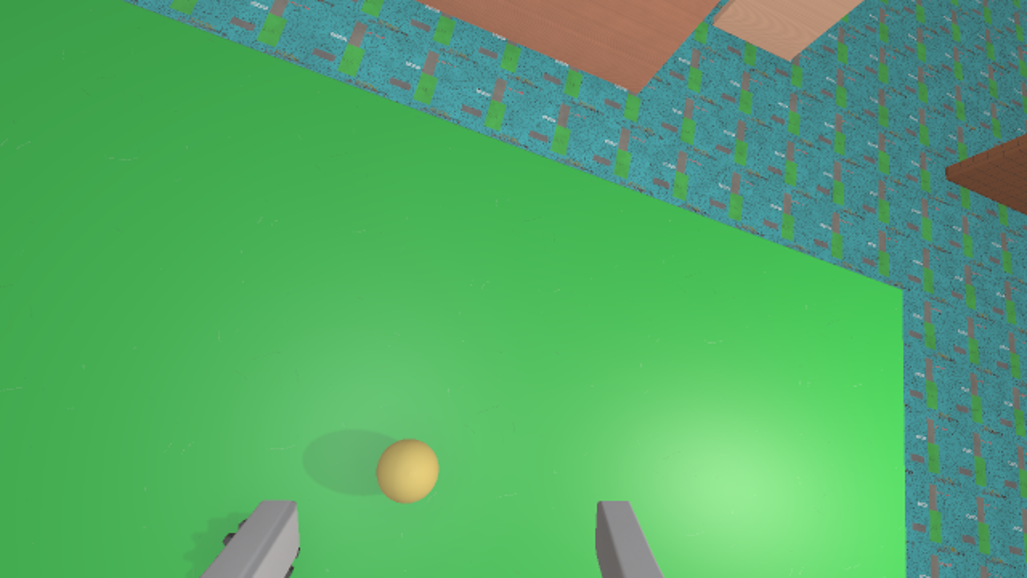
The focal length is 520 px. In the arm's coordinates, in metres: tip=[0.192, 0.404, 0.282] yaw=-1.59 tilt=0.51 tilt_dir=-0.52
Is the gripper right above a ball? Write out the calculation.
Ball: at (406, 471)
Spot straight below the gripper: (376, 443)
Gap right in the image ~ 0.021 m
Gap up in the image ~ -0.017 m
Image right, in the arm's axes = (cos(yaw), sin(yaw)) = (cos(-1.59), sin(-1.59)) = (-0.019, -1.000)
Image up, in the arm's axes = (-sin(yaw), cos(yaw)) = (1.000, -0.019)
Move = gap right * image right + gap up * image up = 0.021 * (-0.019, -1.000) + (-0.017) * (1.000, -0.019) = (-0.017, -0.021) m
New position = tip + move = (0.192, 0.404) + (-0.017, -0.021) = (0.175, 0.383) m
Length of the move = sqrt((-0.017)**2 + (-0.021)**2) = 0.027 m
Lined up (within 0.02 m)? 0.027 >= 0.02, so no
